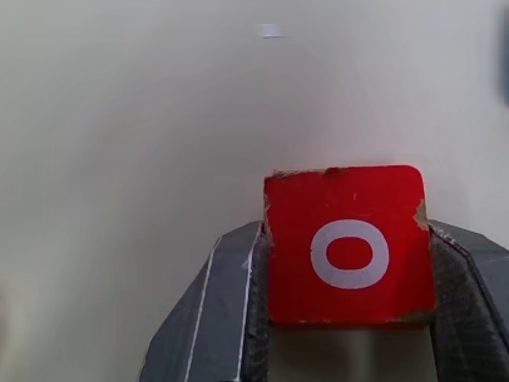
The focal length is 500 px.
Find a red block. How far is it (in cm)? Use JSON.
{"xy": [347, 228], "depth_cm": 9.5}
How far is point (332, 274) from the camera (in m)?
0.091
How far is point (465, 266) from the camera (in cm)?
7.4
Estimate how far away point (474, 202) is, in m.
0.107
